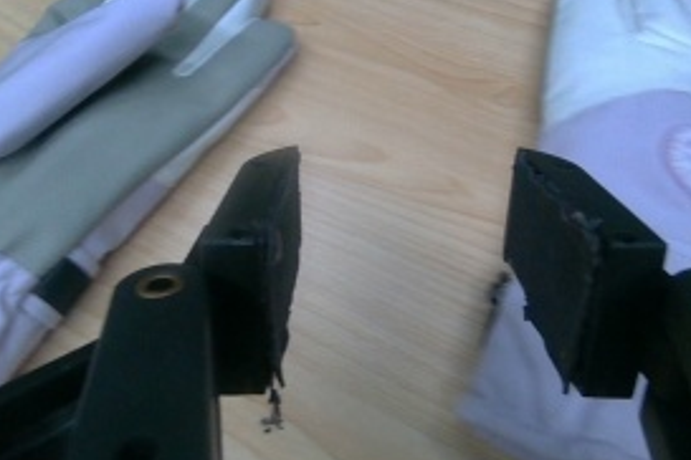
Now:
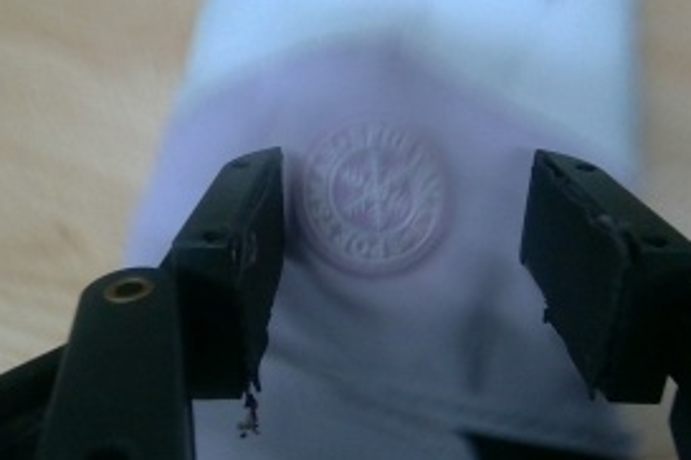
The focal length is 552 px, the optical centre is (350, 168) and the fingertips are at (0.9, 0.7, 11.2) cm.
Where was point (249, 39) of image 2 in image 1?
[660, 70]
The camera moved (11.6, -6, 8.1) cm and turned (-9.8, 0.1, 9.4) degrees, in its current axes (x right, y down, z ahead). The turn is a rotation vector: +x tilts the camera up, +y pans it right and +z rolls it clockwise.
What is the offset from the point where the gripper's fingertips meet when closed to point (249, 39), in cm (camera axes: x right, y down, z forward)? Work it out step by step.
In image 1: (660, 70)
Lens distortion: small
Without the rotation = (660, 70) rotated by (9.8, -0.1, -9.4) degrees = (647, -84)
Parallax in x = 647 - 249 = 398 px
Pixels from centre = 647 - 350 = 297 px
Depth = (focal length · move right - pixels from centre · move ahead) / parallax = (552 · 11.6 - 297 · 8.1) / 398 = (6403.2 - 2405.7) / 398 = 3997.5 / 398 = 10.0 cm
Right of the camera = (x - centre x) · depth / focal length = (249 - 350) · 10.0 / 552 = -1.8 cm
Down from the camera = (y - centre y) · depth / focal length = (39 - 168) · 10.0 / 552 = -2.3 cm
From the fingertips = (right, down, depth) - fingertips = (-1.8, -2.3, 10.0) - (0.9, 0.7, 11.2) = (-2.7, -3.0, -1.2) cm
Would closing now pinch that exact spot? no
